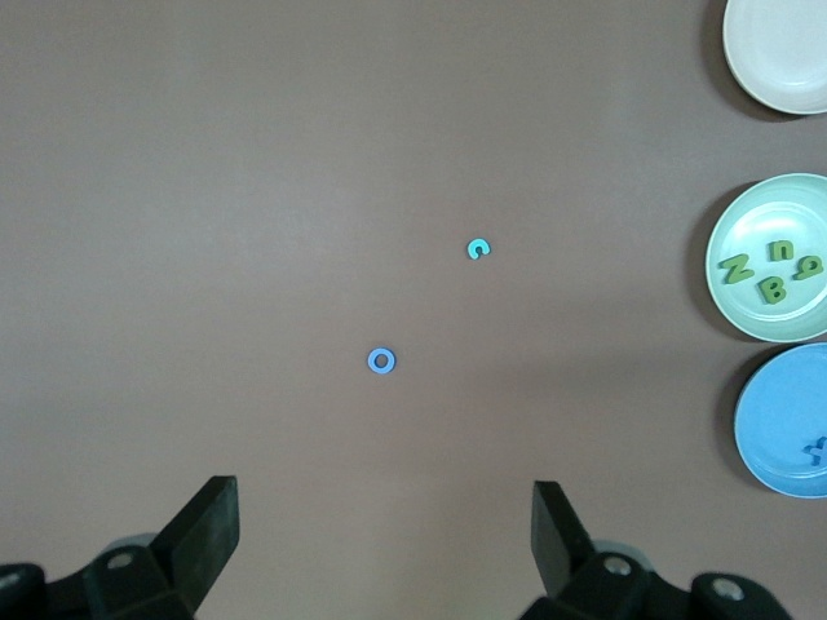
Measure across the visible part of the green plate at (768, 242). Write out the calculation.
True size: about 18.8 cm
Opposite edges: (766, 181), (766, 340)
Apparent size = 340 - 181 = 159 px
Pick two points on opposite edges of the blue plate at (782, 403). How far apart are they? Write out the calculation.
True size: about 17.7 cm
Opposite edges: (781, 354), (781, 492)
Apparent size = 492 - 354 = 138 px
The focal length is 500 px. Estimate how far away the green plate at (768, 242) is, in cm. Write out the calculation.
Depth = focal length * true size / apparent size = 500 * 18.8 / 159 = 59.1 cm
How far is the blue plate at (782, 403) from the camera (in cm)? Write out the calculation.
Depth = focal length * true size / apparent size = 500 * 17.7 / 138 = 64.1 cm
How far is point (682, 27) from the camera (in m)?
0.58
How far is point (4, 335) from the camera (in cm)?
64.0
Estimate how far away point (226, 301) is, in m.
0.63
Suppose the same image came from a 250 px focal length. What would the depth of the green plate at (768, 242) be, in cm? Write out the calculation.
Depth = focal length * true size / apparent size = 250 * 18.8 / 159 = 29.6 cm
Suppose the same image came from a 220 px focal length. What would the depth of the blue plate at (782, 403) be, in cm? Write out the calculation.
Depth = focal length * true size / apparent size = 220 * 17.7 / 138 = 28.2 cm
